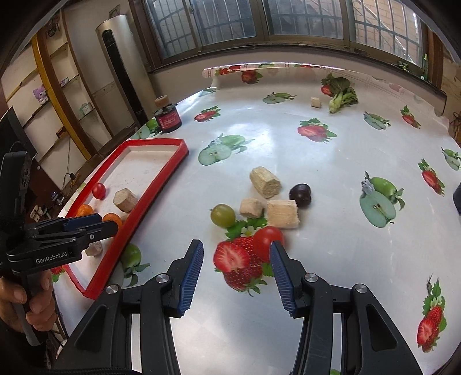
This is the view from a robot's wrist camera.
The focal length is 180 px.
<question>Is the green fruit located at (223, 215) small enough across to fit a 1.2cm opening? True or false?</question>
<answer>false</answer>
